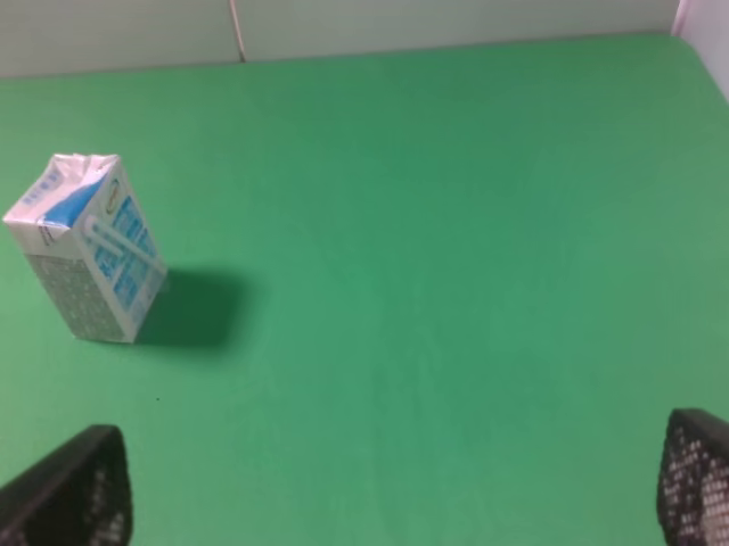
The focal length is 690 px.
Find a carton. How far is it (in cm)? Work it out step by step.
Position in the image: (92, 254)
Edges: (47, 166), (142, 324)
Span in pixels = sqrt((142 - 47)^2 + (324 - 166)^2) = 184 px
True span: about 11.3 cm
Depth = focal length * true span / span in pixels = 690 * 11.3 / 184 = 42.4 cm
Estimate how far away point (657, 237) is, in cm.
48.9
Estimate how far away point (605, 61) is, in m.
0.635
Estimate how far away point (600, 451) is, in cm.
38.4
